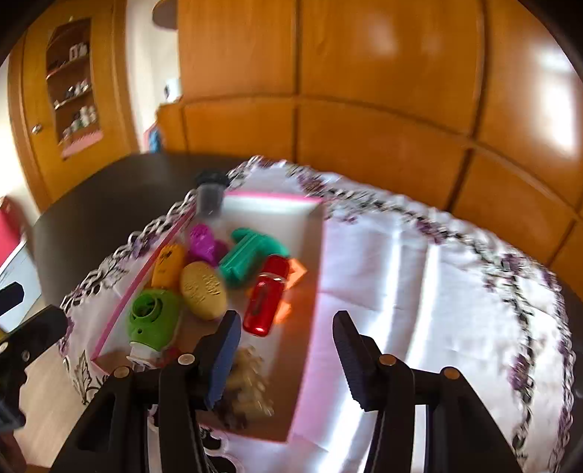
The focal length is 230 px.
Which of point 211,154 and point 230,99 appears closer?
point 230,99

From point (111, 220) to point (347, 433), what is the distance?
51.3cm

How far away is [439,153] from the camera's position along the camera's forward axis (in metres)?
0.37

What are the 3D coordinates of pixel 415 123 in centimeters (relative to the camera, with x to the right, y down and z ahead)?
(24.6, -22.9, 36.6)

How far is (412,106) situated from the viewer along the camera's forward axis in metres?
0.35

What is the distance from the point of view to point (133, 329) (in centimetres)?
15.4

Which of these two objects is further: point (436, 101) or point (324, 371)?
point (436, 101)

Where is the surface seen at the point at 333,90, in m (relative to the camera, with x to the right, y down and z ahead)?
(0.088, -0.307, 0.400)

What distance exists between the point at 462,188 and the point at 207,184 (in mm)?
495

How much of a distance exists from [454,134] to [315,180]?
1.025 ft

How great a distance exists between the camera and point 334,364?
0.17 m

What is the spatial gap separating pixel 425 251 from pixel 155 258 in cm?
36.4

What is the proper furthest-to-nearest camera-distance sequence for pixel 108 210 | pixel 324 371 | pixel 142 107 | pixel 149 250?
pixel 142 107 > pixel 108 210 > pixel 149 250 > pixel 324 371

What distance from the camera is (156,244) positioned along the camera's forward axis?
29.5 centimetres

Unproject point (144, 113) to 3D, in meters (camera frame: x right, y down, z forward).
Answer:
(-1.127, -0.987, 1.316)

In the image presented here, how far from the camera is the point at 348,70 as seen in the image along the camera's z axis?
0.36 metres

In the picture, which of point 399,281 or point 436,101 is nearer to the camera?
point 399,281

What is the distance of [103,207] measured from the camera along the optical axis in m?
0.41

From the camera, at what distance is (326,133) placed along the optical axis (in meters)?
0.47

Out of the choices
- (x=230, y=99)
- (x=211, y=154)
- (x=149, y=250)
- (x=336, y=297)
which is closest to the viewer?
(x=336, y=297)

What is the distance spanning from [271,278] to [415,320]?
0.541 ft

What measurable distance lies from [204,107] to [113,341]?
62.2cm

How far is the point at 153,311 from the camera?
162 millimetres
